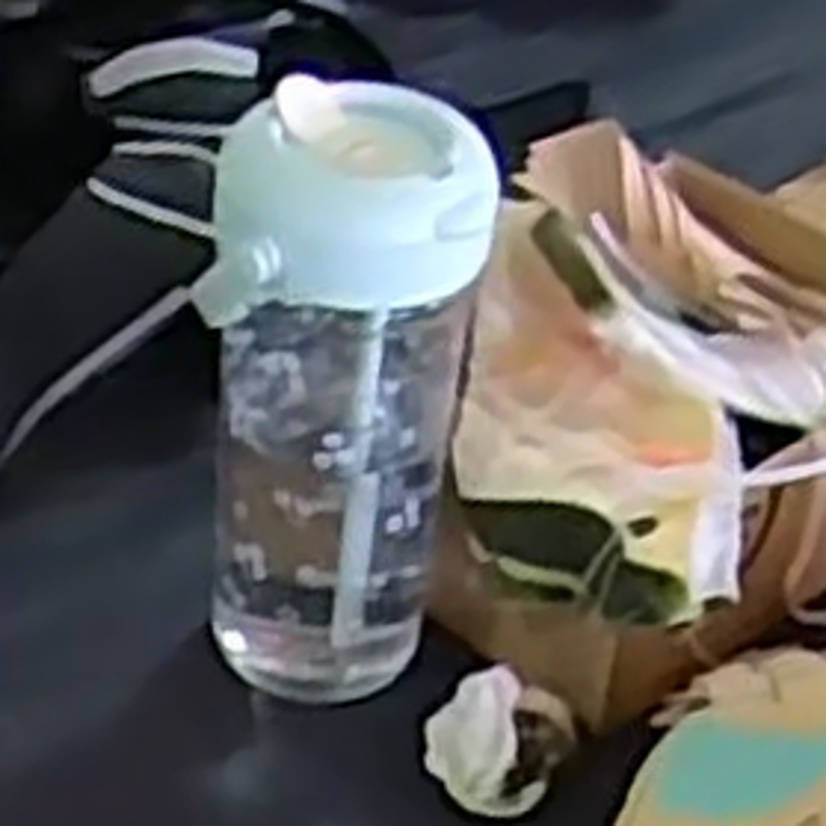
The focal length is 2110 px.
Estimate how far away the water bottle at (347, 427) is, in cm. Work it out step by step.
Edges: (375, 82), (264, 693)
Physical size ~ 21.3 cm
Size in pixels = sqrt((375 - 264)**2 + (693 - 82)**2) = 621 px
Distance = focal length * physical size / size in pixels = 2110 * 21.3 / 621 = 72.4 cm
